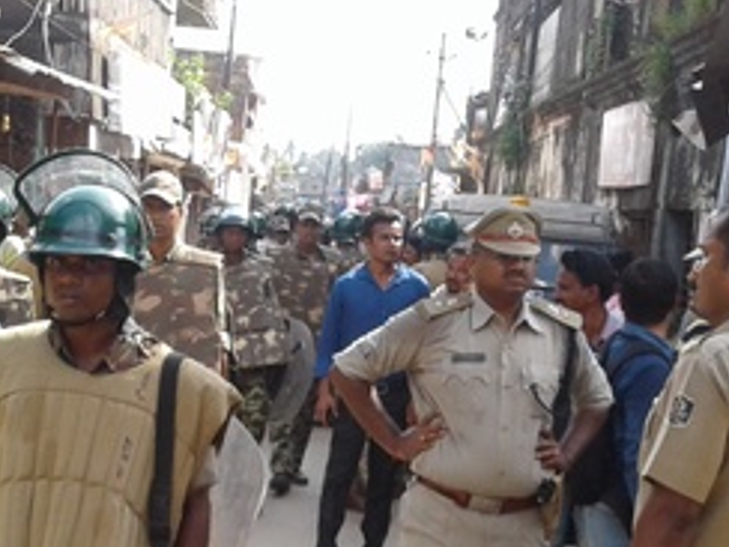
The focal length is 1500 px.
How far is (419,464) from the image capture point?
15.4 ft

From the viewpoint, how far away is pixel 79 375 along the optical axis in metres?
3.28

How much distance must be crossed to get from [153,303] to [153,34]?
74.5ft

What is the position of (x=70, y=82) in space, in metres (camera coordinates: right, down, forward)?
(-3.16, -2.05, 16.26)

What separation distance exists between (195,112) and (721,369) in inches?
1219

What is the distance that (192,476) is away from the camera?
3.33 meters

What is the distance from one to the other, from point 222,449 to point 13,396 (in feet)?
1.81

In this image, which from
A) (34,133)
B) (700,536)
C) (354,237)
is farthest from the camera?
(34,133)

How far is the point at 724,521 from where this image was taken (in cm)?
350

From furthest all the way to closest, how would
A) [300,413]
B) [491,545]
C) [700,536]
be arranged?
[300,413], [491,545], [700,536]

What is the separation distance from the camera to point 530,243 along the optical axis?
15.8ft

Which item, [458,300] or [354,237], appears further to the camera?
[354,237]

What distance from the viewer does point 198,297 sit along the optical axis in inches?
255

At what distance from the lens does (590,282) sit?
6.13 m

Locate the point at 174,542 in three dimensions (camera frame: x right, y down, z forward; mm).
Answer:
(-420, 596, 3312)

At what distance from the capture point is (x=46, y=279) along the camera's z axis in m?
3.32

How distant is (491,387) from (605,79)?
591 inches

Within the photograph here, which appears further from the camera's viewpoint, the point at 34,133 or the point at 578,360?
the point at 34,133

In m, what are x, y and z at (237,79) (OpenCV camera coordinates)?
(-5.15, -7.86, 61.36)

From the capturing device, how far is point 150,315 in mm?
6412

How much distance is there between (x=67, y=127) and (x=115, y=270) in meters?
18.4

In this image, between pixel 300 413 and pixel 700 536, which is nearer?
pixel 700 536

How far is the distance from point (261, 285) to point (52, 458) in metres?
6.08
